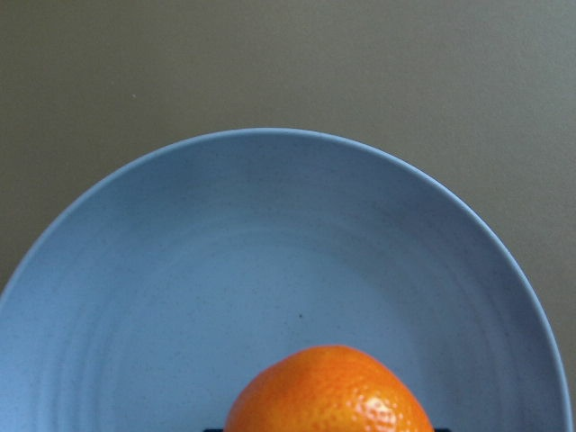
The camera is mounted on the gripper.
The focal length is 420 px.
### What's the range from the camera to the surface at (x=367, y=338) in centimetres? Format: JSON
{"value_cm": 17.8}

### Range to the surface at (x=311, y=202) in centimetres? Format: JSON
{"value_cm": 18.2}

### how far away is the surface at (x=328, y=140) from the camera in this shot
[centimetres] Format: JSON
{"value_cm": 16.8}

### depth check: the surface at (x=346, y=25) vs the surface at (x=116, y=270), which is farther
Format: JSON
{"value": "surface at (x=346, y=25)"}

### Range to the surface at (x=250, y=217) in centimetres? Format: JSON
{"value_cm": 18.6}

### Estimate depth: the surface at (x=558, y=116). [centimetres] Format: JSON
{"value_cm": 20.1}

